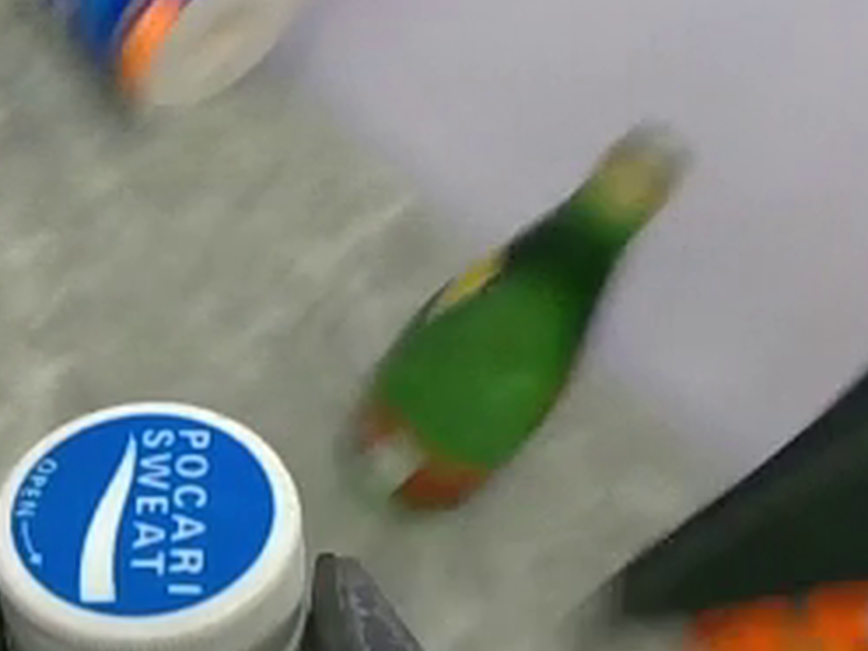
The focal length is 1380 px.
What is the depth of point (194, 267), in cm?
61.7
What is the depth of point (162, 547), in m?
0.13
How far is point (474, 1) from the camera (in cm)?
68.6
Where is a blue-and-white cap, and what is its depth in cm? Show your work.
Position in the image: (145, 537)
Edges: (6, 607), (305, 574)
Size in pixels = sqrt((305 - 6)**2 + (607 - 574)**2) = 301 px
True size ~ 2.7 cm
Distance = focal length * true size / size in pixels = 1380 * 2.7 / 301 = 12.4 cm
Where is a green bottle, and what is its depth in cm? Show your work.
Position in the image: (481, 362)
Edges: (466, 271), (580, 353)
Size in pixels = sqrt((580 - 466)**2 + (353 - 271)**2) = 140 px
True size ~ 5.2 cm
Distance = focal length * true size / size in pixels = 1380 * 5.2 / 140 = 51.3 cm
